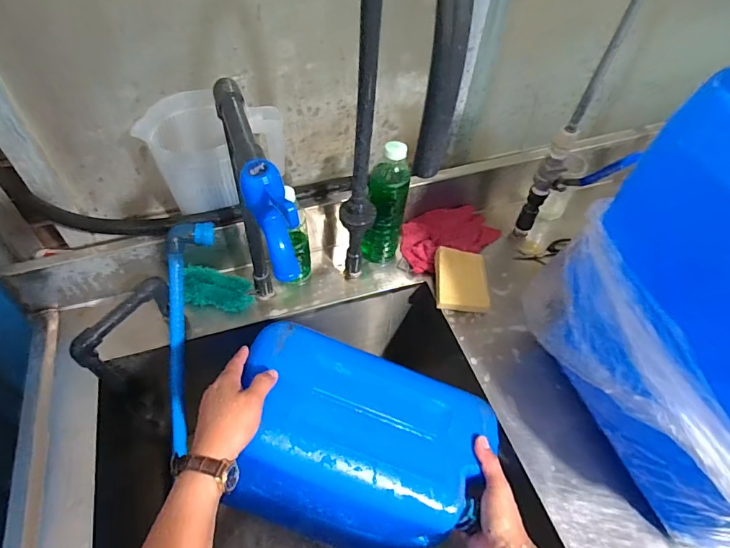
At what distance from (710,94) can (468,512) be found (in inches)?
17.92

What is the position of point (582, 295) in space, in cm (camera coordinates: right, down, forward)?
(24.4, 2.4, 53.6)

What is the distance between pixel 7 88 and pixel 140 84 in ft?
0.55

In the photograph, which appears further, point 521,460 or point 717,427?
point 521,460

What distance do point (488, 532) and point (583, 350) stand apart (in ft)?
0.74

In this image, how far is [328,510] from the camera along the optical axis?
20.74 inches

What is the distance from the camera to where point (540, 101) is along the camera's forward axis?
2.719ft

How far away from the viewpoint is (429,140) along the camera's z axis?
1.013 ft

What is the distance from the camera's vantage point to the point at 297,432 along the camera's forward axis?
1.548 feet

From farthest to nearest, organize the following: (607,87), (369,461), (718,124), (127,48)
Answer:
(607,87) > (127,48) > (369,461) > (718,124)

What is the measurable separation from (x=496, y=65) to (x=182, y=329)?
63.8cm

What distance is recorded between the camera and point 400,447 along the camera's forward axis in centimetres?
50.3

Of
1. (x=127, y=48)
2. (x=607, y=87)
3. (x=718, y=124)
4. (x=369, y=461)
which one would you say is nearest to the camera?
(x=718, y=124)

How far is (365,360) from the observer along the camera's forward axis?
553mm

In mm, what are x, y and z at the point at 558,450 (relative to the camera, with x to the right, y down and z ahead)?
(243, 224, 596)

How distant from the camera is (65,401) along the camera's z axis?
586 mm

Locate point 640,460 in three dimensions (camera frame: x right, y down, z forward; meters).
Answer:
(0.305, 0.210, 0.536)

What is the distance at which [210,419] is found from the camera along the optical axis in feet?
1.34

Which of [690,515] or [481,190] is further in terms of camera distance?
[481,190]

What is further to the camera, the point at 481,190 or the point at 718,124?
the point at 481,190

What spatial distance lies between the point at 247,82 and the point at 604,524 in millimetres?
734

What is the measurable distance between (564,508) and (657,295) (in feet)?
0.91

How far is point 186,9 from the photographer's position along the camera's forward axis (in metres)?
0.56
